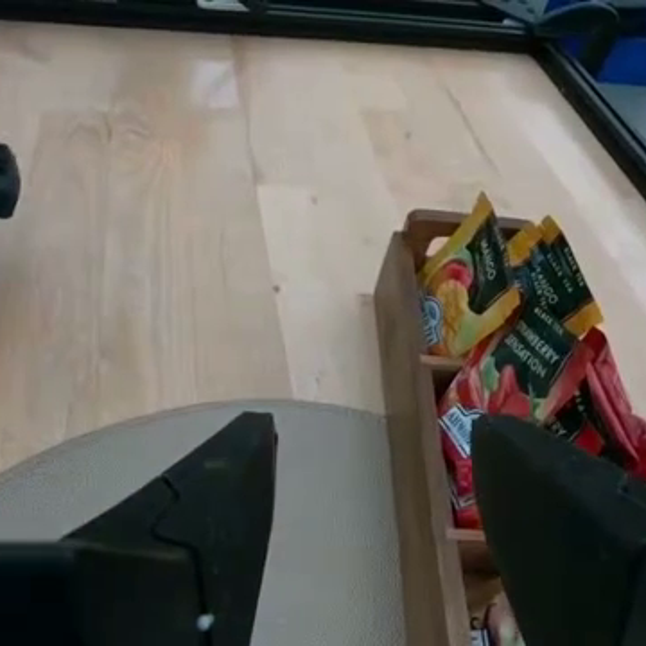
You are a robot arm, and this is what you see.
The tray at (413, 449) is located 14.2 centimeters from the end effector's fingertips.
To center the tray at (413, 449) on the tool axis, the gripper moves 3.0 centimeters right and 7.9 centimeters down.
